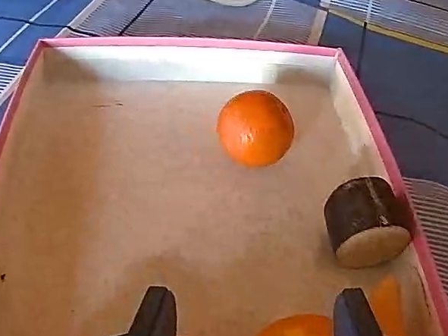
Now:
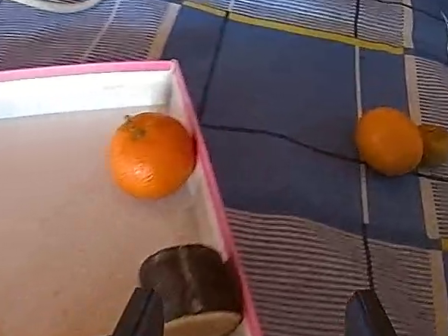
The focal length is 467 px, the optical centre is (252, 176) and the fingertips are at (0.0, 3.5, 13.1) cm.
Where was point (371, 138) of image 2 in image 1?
out of view
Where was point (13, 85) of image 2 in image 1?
[205, 51]
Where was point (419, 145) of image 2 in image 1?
out of view
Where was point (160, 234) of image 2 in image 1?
[341, 177]
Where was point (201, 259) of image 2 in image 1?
[383, 190]
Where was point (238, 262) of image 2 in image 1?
[408, 199]
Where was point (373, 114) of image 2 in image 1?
out of view
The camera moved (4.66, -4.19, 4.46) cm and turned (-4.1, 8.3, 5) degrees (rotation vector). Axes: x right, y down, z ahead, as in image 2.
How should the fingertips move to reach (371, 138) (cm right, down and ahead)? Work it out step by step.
In image 1: out of view, so can't triangulate
Estimated depth ≈ 24.5 cm
Right of the camera ≈ 6.4 cm
Down from the camera ≈ -2.0 cm
Offset = (right, down, depth) - fingertips = (6.4, -2.0, 24.5) - (0.0, 3.5, 13.1) = (6.4, -5.5, 11.4) cm
Between the fingers? no
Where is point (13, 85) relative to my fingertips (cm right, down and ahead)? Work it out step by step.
In image 1: (205, 51)
Lens distortion: too large to triangulate
Estimated depth ≈ 21.0 cm
Right of the camera ≈ -12.0 cm
Down from the camera ≈ -4.6 cm
Offset = (right, down, depth) - fingertips = (-12.0, -4.6, 21.0) - (0.0, 3.5, 13.1) = (-12.0, -8.1, 7.9) cm
Between the fingers? no
